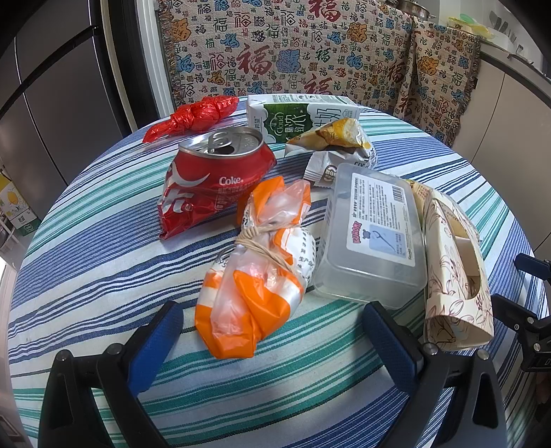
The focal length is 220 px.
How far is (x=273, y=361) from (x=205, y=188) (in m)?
0.097

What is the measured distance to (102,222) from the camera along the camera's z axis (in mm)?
152

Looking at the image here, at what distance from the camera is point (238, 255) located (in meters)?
0.096

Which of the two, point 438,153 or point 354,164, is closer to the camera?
point 354,164

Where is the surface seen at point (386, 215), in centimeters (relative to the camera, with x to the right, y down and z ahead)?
(6.5, -0.6, 11.4)

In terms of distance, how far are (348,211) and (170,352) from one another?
0.413 feet

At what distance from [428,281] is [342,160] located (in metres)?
0.105

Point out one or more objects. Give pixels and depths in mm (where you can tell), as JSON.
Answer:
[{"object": "knotted red plastic bag", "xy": [198, 116], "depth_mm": 229}, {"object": "round table", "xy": [99, 263], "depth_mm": 125}, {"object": "clear plastic box", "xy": [373, 238]}, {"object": "small white wrapper", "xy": [332, 167]}, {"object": "yellow snack wrapper", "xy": [336, 135], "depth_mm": 148}, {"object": "floral paper carton", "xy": [456, 273], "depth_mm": 77}]

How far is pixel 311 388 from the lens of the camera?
0.273 feet

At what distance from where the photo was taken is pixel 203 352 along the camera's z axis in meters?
0.094

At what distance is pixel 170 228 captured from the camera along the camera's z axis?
0.121 meters

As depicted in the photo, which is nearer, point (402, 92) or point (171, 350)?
point (171, 350)

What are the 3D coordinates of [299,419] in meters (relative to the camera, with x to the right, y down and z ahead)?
(0.012, 0.094, 0.072)

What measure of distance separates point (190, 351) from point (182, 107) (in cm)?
27.1

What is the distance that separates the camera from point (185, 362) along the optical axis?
0.089 meters

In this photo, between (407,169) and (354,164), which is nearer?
(354,164)

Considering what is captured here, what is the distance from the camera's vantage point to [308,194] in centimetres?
13.0

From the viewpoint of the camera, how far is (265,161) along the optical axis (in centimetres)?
12.3
